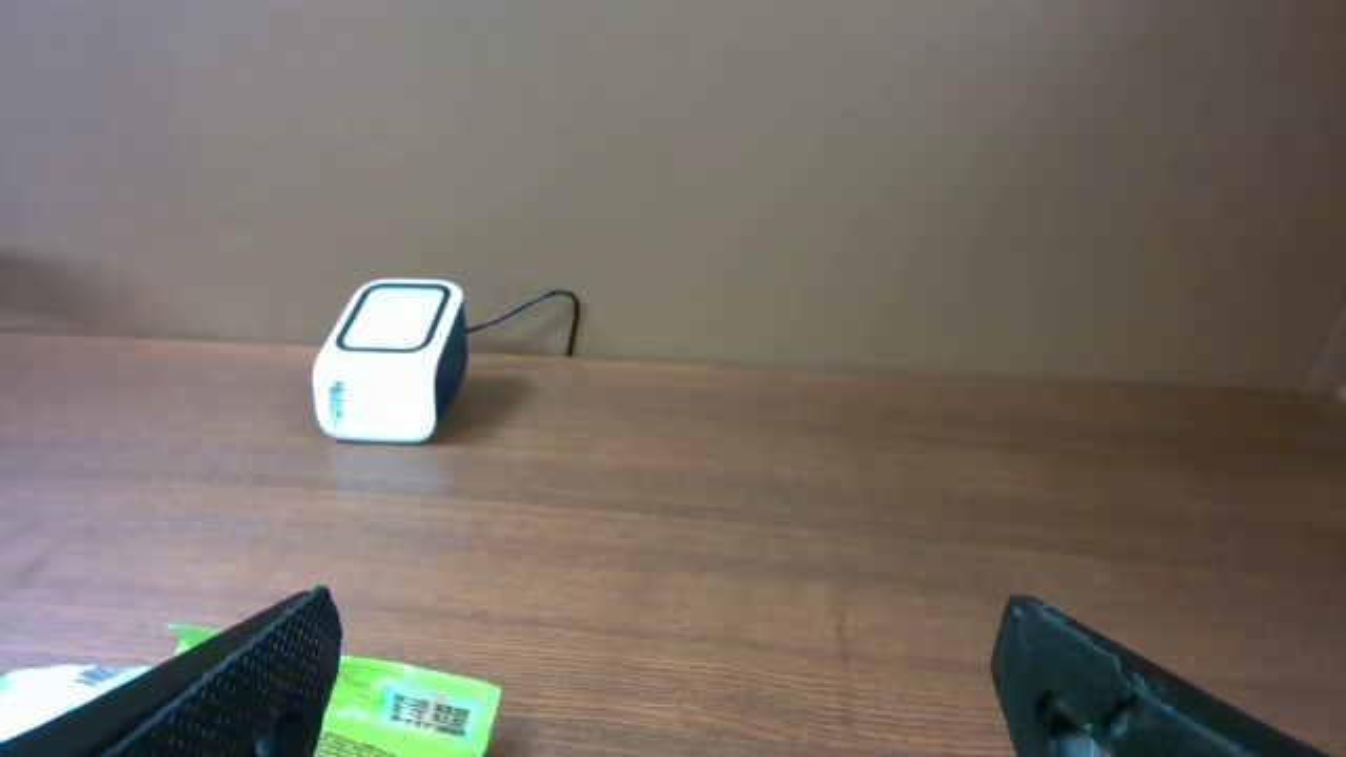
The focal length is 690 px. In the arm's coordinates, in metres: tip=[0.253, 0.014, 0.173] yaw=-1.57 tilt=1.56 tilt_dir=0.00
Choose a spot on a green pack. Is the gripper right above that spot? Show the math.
Green pack: pixel (409, 711)
Where the gripper would land: below the picture
Offset right in the picture ≈ -0.099 m
Offset up in the picture ≈ 0.114 m
Picture right, in the arm's axes = (cos(yaw), sin(yaw)) = (cos(-1.57), sin(-1.57)) = (0.001, -1.000)
Picture up, in the arm's axes = (-sin(yaw), cos(yaw)) = (1.000, 0.001)
Move = offset right × picture right + offset up × picture up = -0.099 × (0.001, -1.000) + 0.114 × (1.000, 0.001) = (0.114, 0.099) m
Goal = tip + move = (0.253, 0.014) + (0.114, 0.099) = (0.367, 0.113) m
Length of the move = √(0.114² + 0.099²) = 0.151 m
Lined up (within 0.02 m)? 0.151 ≥ 0.02, so no
